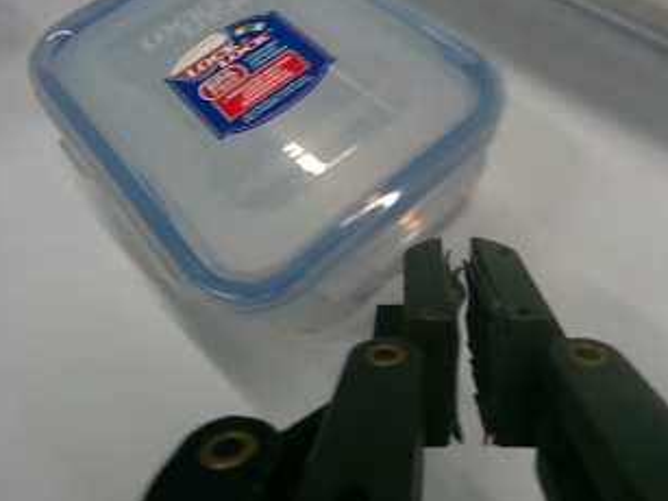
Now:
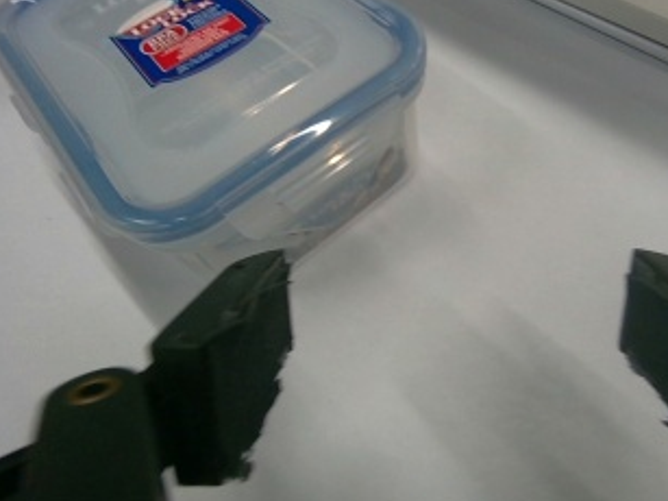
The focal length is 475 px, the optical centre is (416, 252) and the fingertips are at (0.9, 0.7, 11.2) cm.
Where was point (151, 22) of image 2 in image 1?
[206, 62]
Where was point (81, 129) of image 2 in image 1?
[149, 186]
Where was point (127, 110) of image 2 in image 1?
[196, 165]
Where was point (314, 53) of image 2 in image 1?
[388, 97]
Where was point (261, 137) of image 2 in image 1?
[345, 196]
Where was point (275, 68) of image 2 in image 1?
[349, 116]
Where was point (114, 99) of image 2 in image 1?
[180, 152]
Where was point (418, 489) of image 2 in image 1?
out of view
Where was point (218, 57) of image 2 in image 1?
[286, 103]
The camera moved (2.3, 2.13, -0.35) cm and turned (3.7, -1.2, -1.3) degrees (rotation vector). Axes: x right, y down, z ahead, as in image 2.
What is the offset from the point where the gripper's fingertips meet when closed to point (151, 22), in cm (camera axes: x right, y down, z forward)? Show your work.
Same point in image 1: (206, 62)
Lens distortion: small
With the camera's turn undone = (206, 62) rotated by (-3.7, 1.2, 1.3) degrees = (226, 94)
Shift in x = 226 - 151 = 75 px
Pixels from centre = 226 - 416 = -190 px
Depth = (focal length × move right - pixels from centre × move ahead) / shift = (475 × 2.3 - (-190) × (-0.35)) / 75 = (1092.5 - 66.5) / 75 = 1026 / 75 = 13.7 cm
Right of the camera = (x - centre x) × depth / focal length = (151 - 416) × 13.7 / 475 = -7.6 cm
Down from the camera = (y - centre y) × depth / focal length = (22 - 252) × 13.7 / 475 = -6.6 cm
Offset = (right, down, depth) - fingertips = (-7.6, -6.6, 13.7) - (0.9, 0.7, 11.2) = (-8.5, -7.3, 2.5) cm
Between the fingers? no
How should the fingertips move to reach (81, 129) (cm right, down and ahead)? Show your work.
Same point in image 1: (149, 186)
Lens distortion: small
With the camera's turn undone = (149, 186) rotated by (-3.7, 1.2, 1.3) degrees = (165, 212)
Shift in x = 165 - 81 = 84 px
Pixels from centre = 165 - 416 = -251 px
Depth = (focal length × move right - pixels from centre × move ahead) / shift = (475 × 2.3 - (-251) × (-0.35)) / 84 = (1092.5 - 87.85) / 84 = 1004.65 / 84 = 12.0 cm
Right of the camera = (x - centre x) × depth / focal length = (81 - 416) × 12.0 / 475 = -8.5 cm
Down from the camera = (y - centre y) × depth / focal length = (129 - 252) × 12.0 / 475 = -3.1 cm
Offset = (right, down, depth) - fingertips = (-8.5, -3.1, 12.0) - (0.9, 0.7, 11.2) = (-9.4, -3.8, 0.8) cm
Between the fingers? no
